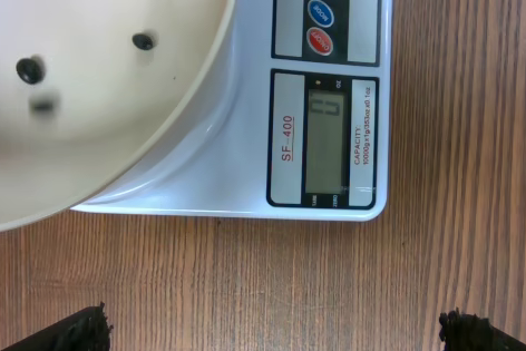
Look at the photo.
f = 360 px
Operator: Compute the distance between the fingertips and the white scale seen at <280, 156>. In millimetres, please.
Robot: 100 millimeters
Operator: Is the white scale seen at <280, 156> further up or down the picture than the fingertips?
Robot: up
